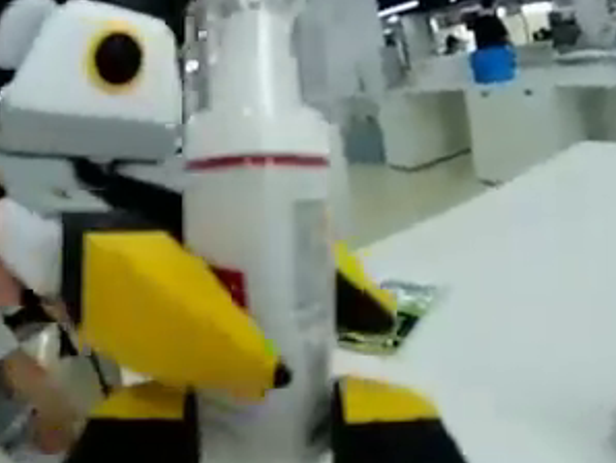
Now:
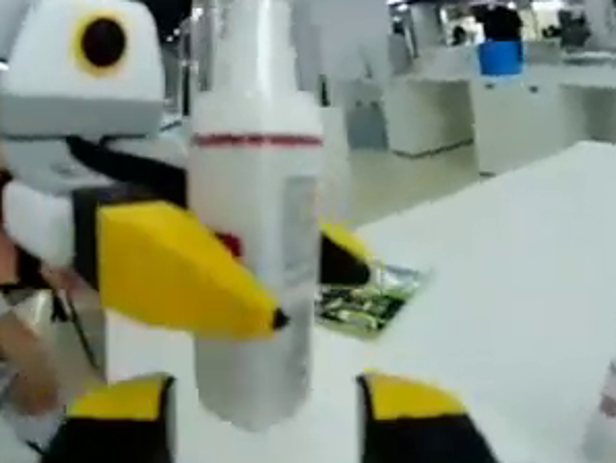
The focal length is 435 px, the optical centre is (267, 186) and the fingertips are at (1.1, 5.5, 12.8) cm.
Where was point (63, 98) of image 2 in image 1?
[75, 116]
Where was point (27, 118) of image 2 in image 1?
[39, 138]
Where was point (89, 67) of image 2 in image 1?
[103, 84]
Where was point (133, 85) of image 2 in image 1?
[149, 104]
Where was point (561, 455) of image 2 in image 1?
[587, 449]
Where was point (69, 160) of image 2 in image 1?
[72, 183]
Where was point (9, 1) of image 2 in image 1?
[25, 10]
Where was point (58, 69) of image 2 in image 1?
[71, 85]
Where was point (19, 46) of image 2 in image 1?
[33, 60]
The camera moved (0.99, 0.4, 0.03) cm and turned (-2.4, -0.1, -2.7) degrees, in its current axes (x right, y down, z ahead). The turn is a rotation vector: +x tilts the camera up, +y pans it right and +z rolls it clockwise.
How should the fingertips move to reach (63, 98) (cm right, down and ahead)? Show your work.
In image 1: (75, 116)
Lens distortion: too large to triangulate
Depth by eye ≈ 16.2 cm
Right of the camera ≈ -8.4 cm
Down from the camera ≈ -3.6 cm
Offset = (right, down, depth) − fingertips = (-8.4, -3.6, 16.2) − (1.1, 5.5, 12.8) = (-9.5, -9.1, 3.4) cm
Between the fingers? no
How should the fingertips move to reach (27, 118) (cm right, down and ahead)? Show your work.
In image 1: (39, 138)
Lens distortion: too large to triangulate
Depth by eye ≈ 15.6 cm
Right of the camera ≈ -9.8 cm
Down from the camera ≈ -2.8 cm
Offset = (right, down, depth) − fingertips = (-9.8, -2.8, 15.6) − (1.1, 5.5, 12.8) = (-10.9, -8.3, 2.8) cm
Between the fingers? no
